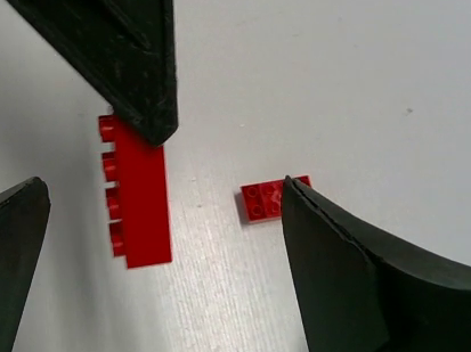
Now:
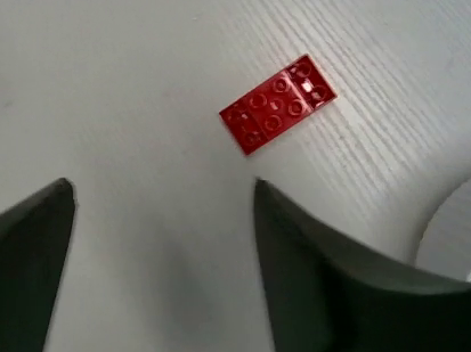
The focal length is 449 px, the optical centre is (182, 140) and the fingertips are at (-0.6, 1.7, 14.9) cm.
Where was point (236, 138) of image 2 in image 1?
[247, 207]
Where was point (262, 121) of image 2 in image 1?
[269, 203]
